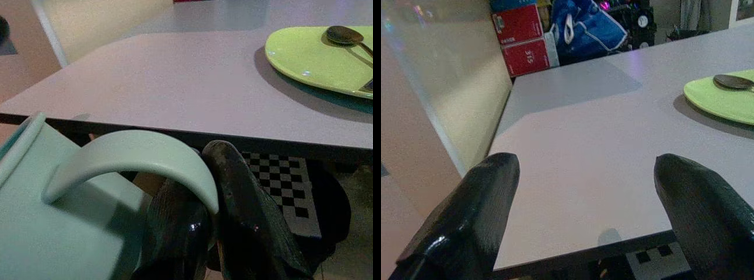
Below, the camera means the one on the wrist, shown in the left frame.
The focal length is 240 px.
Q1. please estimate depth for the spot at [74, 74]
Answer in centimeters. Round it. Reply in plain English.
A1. Along the camera's viewing axis, the spot at [74, 74] is 37 centimeters out.

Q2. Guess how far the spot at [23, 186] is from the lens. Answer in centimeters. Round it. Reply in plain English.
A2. The spot at [23, 186] sits 6 centimeters from the camera.

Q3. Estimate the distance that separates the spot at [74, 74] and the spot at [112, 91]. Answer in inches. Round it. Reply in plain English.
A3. The spot at [74, 74] and the spot at [112, 91] sit about 5 inches from each other.

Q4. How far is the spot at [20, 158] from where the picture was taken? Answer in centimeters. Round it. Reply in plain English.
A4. The spot at [20, 158] appears at a camera distance of 6 centimeters.

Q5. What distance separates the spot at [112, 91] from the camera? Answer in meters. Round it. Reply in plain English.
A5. The spot at [112, 91] sits 0.29 meters from the camera.

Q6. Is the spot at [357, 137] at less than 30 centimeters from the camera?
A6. yes

